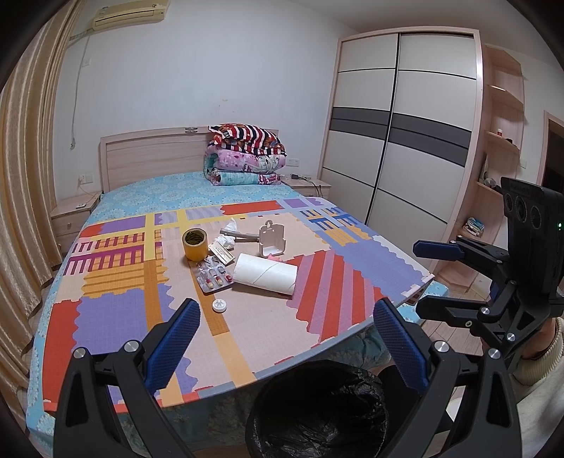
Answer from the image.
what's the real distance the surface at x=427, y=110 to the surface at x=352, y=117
~2.9 feet

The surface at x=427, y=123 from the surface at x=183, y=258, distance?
~6.5 feet

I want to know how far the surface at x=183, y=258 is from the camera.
~1.2 feet

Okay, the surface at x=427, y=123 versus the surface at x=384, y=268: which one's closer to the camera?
the surface at x=384, y=268

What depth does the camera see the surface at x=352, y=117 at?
~6.5 feet

